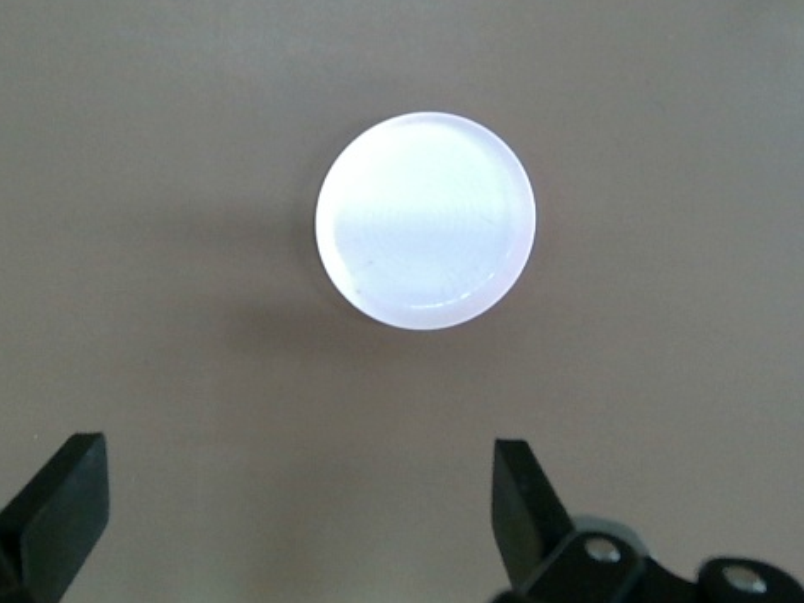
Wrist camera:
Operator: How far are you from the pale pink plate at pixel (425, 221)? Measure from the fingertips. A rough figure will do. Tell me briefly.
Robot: approx 42 cm
